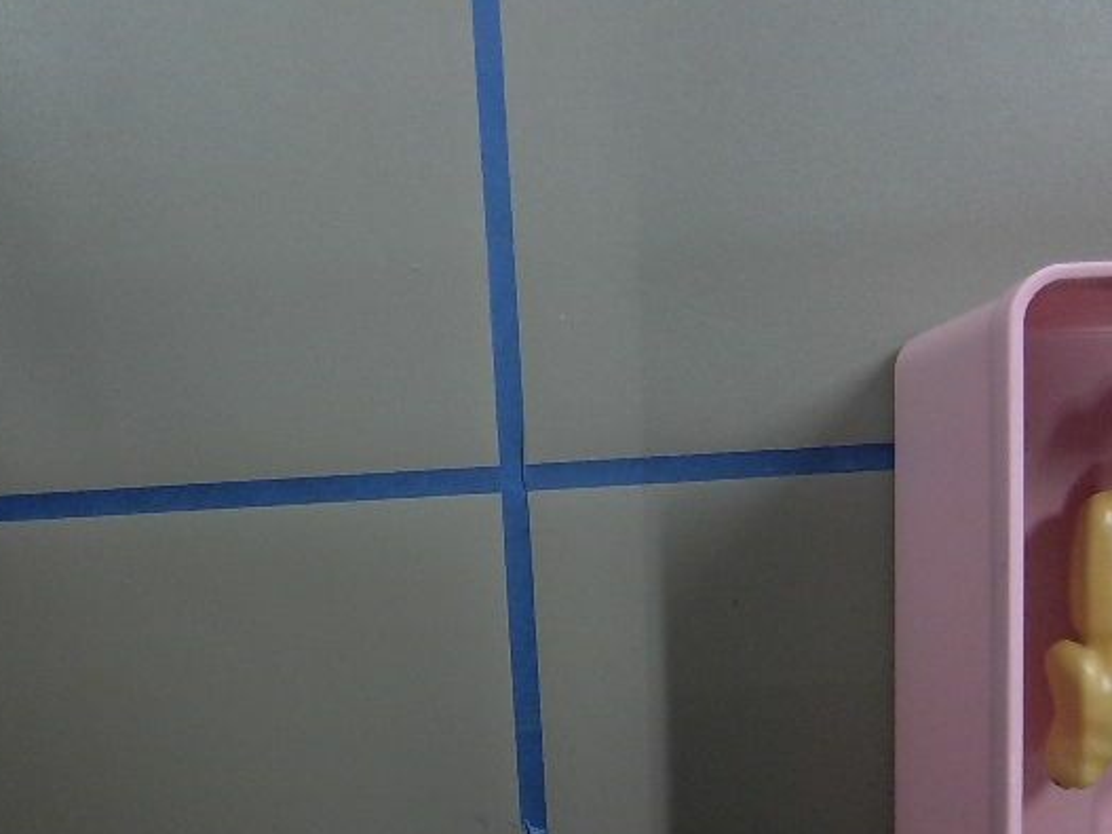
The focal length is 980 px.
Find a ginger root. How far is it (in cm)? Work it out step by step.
Position in the image: (1108, 683)
Edge pixels: (1098, 493), (1098, 778)
Size in pixels = 778 - 493 = 285 px
Actual size: about 10.0 cm
Depth = focal length * actual size / size in pixels = 980 * 10.0 / 285 = 34.4 cm
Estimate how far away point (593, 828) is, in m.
0.391
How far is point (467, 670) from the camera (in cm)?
38.9
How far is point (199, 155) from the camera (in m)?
0.381
